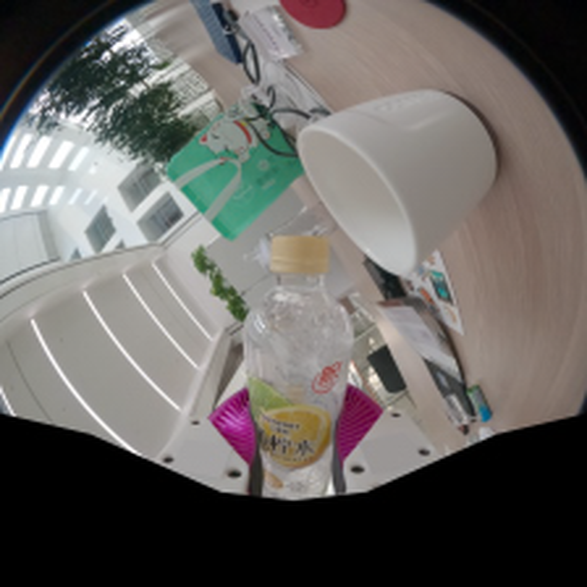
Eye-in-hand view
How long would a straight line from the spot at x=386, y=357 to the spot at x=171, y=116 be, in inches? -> 142.0 in
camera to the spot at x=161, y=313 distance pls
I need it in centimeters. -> 700.3 cm
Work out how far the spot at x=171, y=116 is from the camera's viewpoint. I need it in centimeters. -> 195.4 cm
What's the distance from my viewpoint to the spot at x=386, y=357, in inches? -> 59.6 in
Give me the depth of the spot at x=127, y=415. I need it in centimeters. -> 347.8 cm
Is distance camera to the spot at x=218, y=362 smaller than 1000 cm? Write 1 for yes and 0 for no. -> 1
